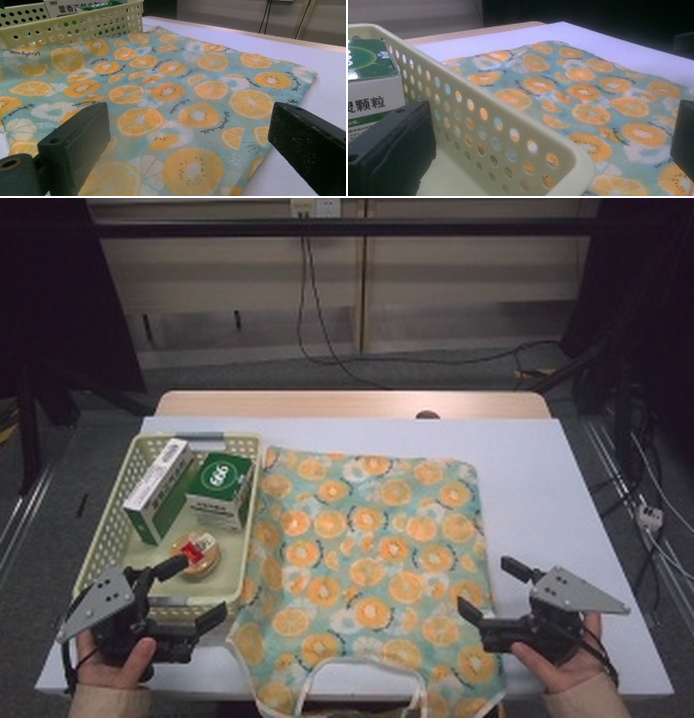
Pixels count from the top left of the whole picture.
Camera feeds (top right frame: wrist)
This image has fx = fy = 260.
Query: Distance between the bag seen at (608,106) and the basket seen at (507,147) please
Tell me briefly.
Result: Roughly 210 mm in a straight line.
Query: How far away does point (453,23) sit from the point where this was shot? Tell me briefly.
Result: Depth: 1577 mm.
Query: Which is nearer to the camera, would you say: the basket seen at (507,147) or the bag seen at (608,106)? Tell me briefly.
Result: Closer: the basket
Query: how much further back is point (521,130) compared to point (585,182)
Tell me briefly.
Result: About 43 mm.
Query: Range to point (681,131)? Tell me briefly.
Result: The depth is 88 mm.
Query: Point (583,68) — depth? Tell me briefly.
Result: It's about 428 mm away.
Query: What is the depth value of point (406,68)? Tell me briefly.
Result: Maybe 249 mm.
